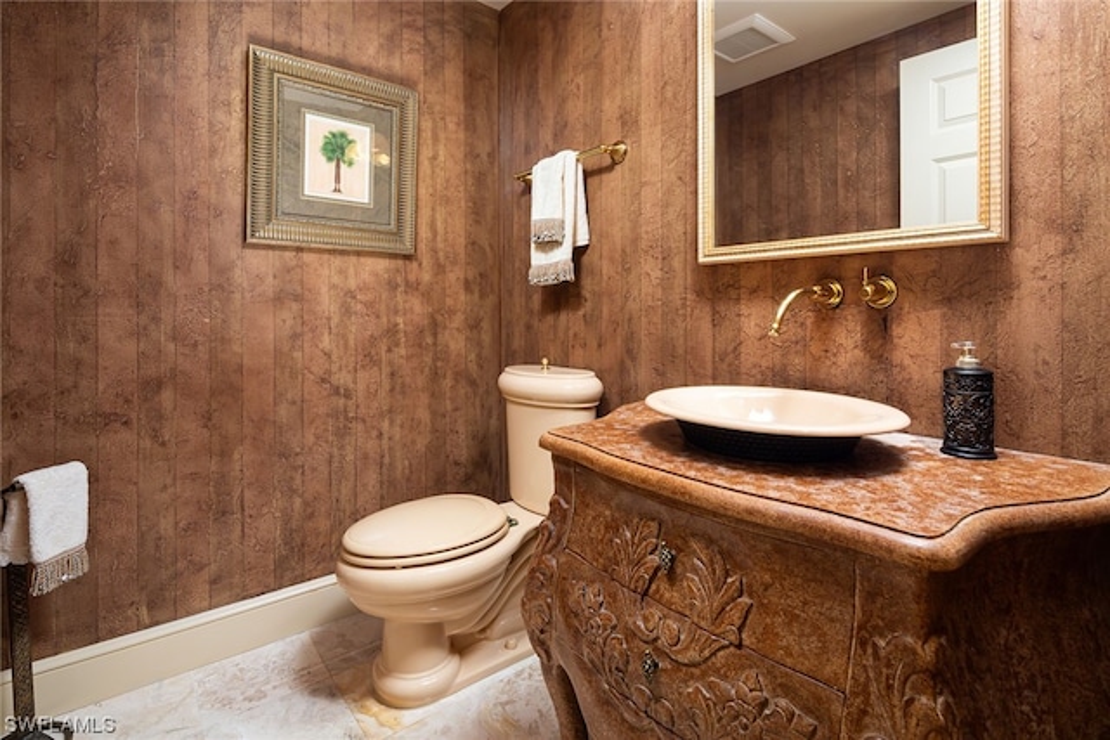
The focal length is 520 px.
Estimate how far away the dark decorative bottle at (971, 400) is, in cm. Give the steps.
Opposite edges: (968, 341), (968, 459)
Actual size ≈ 20.0 cm
Size in pixels = 459 - 341 = 118 px
Distance = focal length · actual size / size in pixels = 520 · 20.0 / 118 = 88.1 cm
